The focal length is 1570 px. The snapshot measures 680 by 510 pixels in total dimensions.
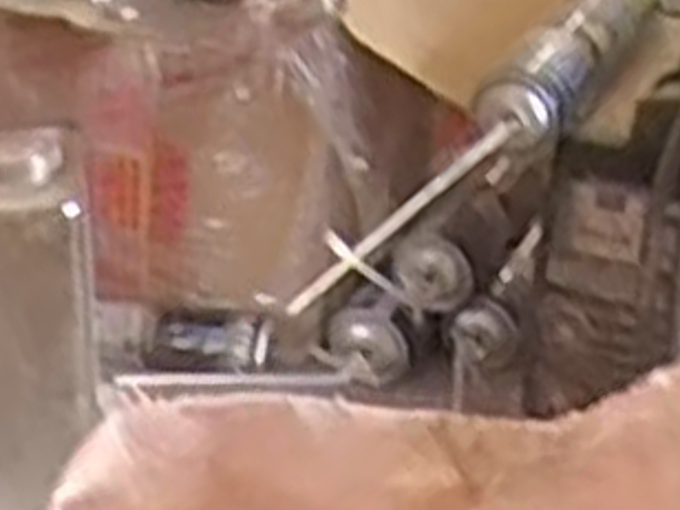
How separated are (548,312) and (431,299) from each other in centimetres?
12.4

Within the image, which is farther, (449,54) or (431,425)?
(449,54)

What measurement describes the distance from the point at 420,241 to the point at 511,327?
0.096m

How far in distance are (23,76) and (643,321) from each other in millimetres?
488

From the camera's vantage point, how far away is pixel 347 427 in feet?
1.761

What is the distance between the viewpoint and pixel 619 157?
3.473ft

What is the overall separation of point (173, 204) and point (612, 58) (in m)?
0.344

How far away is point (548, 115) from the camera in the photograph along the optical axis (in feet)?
3.415

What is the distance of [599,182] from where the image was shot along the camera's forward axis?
1.073m

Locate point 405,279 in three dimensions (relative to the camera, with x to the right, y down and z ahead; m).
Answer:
(0.050, 0.019, 1.196)

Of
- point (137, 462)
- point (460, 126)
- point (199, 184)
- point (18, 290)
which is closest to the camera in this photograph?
point (137, 462)

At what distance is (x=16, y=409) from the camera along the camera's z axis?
100.7 centimetres

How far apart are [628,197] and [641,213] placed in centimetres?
1.8

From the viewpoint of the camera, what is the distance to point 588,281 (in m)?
1.063

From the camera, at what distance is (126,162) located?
118.1 cm

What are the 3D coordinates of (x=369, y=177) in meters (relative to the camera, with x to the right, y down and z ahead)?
(0.022, -0.057, 1.161)

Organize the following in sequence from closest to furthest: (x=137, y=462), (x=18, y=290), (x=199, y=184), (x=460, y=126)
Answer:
(x=137, y=462) → (x=18, y=290) → (x=460, y=126) → (x=199, y=184)

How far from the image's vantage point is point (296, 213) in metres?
1.177

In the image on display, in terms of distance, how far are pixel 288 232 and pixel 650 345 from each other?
0.300 metres

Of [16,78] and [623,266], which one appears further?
[16,78]

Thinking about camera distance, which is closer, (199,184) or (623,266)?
(623,266)

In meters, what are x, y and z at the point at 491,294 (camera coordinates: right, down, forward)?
(0.117, 0.031, 1.204)

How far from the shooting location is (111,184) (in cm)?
118.9
